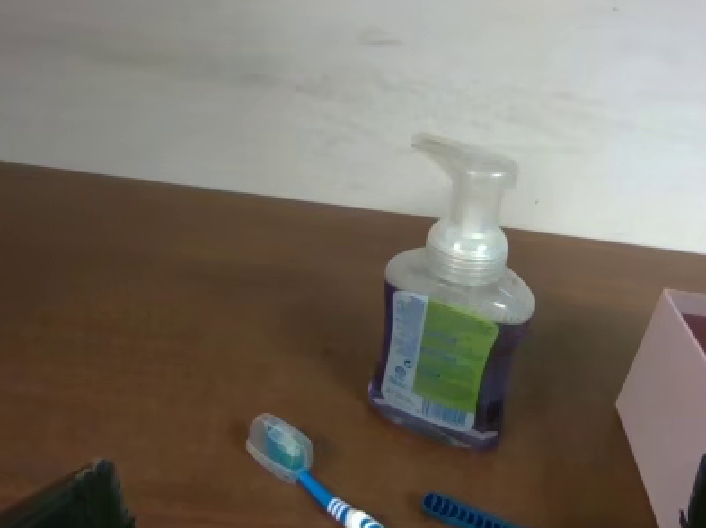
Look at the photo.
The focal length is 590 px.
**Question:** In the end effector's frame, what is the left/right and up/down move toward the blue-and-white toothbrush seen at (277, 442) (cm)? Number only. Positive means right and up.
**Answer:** [-7.1, -13.9]

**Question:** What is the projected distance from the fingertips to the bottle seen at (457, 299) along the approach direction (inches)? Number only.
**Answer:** 7.7

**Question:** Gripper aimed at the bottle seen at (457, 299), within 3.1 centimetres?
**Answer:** No

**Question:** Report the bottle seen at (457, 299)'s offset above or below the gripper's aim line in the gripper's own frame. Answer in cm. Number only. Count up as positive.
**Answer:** -6.7

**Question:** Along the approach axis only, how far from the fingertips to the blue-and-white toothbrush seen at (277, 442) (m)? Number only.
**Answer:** 0.169

